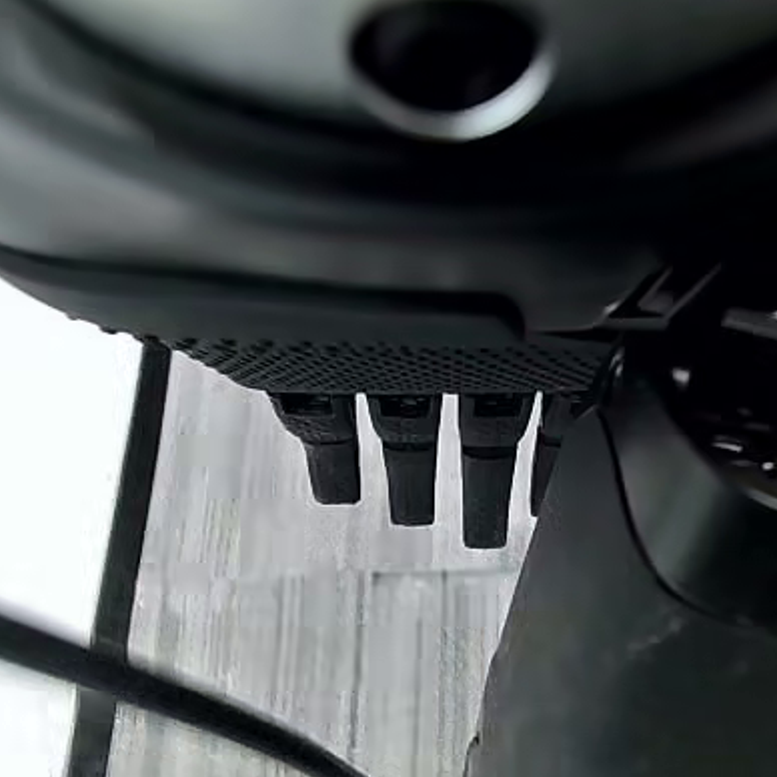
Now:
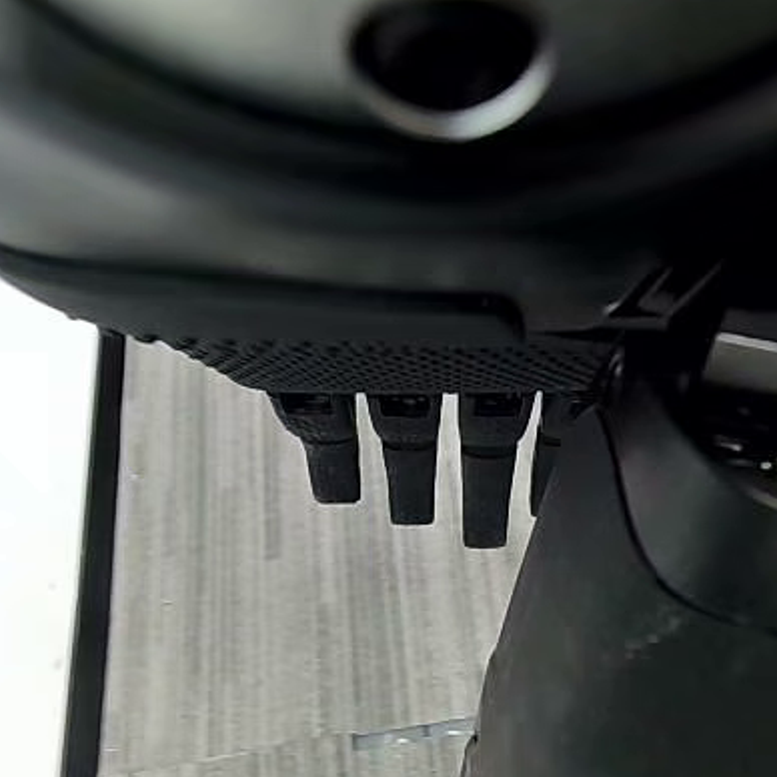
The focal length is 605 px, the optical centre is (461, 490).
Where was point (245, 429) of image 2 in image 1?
hidden
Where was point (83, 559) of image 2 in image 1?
[138, 388]
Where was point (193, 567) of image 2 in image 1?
[239, 410]
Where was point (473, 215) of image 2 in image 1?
on the gripper
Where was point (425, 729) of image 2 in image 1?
[440, 579]
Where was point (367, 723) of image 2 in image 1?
[386, 568]
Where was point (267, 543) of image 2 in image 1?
hidden
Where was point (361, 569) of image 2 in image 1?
hidden
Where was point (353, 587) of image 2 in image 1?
hidden
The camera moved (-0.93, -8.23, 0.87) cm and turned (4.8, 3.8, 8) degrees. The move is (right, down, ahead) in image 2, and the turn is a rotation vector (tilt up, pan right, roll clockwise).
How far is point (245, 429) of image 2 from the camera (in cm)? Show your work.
Match in image 1: hidden, so can't triangulate
Depth by eye ≈ 72.3 cm
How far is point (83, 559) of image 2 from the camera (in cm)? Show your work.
Match in image 1: (138, 388)
Lens distortion: small
With the camera's turn undone = (138, 388) rotated by (-4.8, -3.8, -8) degrees = (79, 486)
Disparity in y = 486 - 559 = -73 px
Pixels from centre = 486 - 490 = -4 px
Depth = (focal length * move down - pixels from centre * move ahead) / disparity = (605 * (-8.23) - (-4) * 0.87) / (-73) = (-4979.15 - (-3.48)) / (-73) = -4975.67 / (-73) = 68.2 cm
